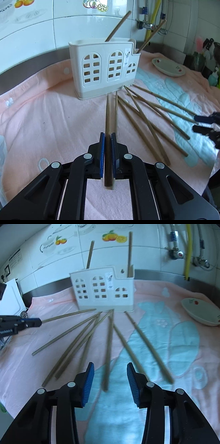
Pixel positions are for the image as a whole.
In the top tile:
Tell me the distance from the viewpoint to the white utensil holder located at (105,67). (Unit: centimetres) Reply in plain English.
The estimated depth of the white utensil holder located at (105,67) from the camera is 23 cm.

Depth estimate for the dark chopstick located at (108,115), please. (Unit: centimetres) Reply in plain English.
Along the camera's viewing axis, the dark chopstick located at (108,115) is 23 cm out.

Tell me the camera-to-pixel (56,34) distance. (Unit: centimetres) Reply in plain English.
Measured from the camera, pixel (56,34) is 23 cm away.

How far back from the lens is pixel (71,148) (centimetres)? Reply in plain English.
Along the camera's viewing axis, pixel (71,148) is 17 cm out.

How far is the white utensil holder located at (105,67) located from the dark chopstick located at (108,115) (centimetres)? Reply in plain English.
Straight-line distance, the white utensil holder located at (105,67) to the dark chopstick located at (108,115): 11 cm.

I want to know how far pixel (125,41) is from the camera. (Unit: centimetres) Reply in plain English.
Seen from the camera, pixel (125,41) lies at a depth of 26 cm.

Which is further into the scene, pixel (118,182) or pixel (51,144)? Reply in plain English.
Depth comparison of pixel (118,182) and pixel (51,144): the farther is pixel (51,144).

